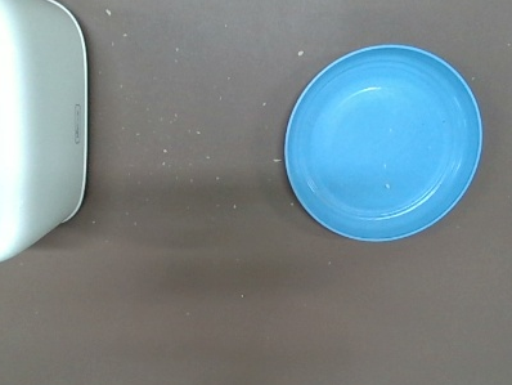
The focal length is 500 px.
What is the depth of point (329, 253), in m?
0.558
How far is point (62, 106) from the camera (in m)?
0.442
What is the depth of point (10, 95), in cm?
36.4
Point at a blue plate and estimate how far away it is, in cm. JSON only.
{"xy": [384, 138], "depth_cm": 51.6}
